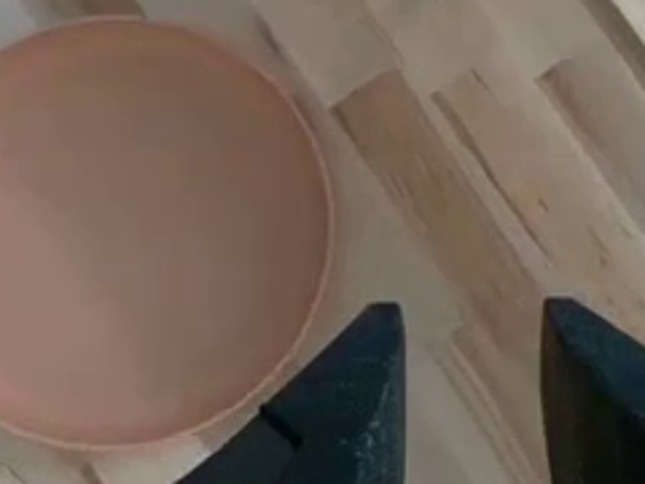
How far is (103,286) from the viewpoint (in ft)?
1.311

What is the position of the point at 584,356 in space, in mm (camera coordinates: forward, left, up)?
(86, -26, -11)

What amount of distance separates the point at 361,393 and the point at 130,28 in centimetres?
34.9

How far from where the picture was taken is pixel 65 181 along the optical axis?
0.402 m

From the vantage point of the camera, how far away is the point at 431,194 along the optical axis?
40.7 cm

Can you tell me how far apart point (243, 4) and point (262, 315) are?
146 mm

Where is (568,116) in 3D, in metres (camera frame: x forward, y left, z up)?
(0.411, -0.119, 0.060)

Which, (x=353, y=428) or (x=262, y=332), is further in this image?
(x=262, y=332)

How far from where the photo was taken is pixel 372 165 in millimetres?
407

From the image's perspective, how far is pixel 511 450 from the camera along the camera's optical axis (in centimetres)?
40.2

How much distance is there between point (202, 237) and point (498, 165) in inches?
5.58

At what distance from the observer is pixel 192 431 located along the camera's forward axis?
390mm

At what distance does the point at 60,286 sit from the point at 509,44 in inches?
9.29

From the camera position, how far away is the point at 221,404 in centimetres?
39.8

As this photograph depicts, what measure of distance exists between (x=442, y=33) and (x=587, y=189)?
0.335 feet

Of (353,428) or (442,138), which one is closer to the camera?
(353,428)

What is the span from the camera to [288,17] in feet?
1.343

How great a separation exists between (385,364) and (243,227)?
0.320 m

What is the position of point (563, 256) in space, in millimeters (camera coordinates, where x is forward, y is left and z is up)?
(407, -115, -7)

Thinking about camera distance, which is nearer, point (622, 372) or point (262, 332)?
point (622, 372)

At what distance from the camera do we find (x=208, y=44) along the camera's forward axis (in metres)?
0.396
